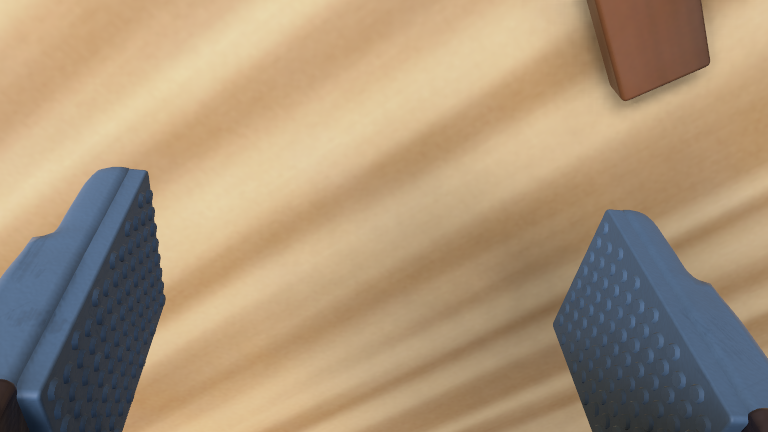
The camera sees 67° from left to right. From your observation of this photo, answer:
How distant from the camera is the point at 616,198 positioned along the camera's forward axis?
9.56 inches

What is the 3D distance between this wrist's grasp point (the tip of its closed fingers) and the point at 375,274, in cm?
13.3

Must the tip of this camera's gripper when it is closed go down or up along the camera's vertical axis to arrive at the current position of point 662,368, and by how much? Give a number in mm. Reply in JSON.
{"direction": "down", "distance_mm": 17}

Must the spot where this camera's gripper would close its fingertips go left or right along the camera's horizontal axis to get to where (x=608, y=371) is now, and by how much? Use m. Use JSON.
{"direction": "right", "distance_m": 0.048}

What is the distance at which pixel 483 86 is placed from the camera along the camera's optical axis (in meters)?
0.21

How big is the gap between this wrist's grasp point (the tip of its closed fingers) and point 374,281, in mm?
136

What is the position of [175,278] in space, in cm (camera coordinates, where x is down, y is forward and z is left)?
(2.8, 25.8, 9.3)

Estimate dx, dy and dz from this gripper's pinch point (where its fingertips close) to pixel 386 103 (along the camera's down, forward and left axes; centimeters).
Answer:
(-5.0, 7.9, -0.2)

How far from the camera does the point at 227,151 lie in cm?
21.9

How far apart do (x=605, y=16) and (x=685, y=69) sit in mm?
36

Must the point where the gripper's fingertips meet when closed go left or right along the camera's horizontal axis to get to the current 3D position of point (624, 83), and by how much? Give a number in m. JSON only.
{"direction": "right", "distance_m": 0.082}

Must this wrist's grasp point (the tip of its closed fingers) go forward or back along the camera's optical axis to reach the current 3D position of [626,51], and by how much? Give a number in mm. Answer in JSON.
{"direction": "forward", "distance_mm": 57}

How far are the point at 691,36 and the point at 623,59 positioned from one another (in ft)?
0.07

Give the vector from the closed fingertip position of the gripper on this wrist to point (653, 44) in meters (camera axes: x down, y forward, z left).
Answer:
(-0.064, 0.056, -0.088)

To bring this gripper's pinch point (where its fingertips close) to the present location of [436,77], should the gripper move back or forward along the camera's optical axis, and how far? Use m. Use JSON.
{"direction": "forward", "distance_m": 0.074}

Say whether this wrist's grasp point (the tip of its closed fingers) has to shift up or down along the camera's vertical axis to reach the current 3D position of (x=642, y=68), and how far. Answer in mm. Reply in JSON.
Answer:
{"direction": "up", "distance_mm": 58}

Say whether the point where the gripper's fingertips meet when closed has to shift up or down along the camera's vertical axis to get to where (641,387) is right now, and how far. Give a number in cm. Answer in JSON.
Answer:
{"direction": "down", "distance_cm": 2.3}

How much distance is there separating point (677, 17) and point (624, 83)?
0.03 m

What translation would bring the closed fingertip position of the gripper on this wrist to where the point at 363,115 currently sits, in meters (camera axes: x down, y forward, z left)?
(-0.046, 0.082, 0.006)

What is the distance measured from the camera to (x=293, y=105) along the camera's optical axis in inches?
8.22
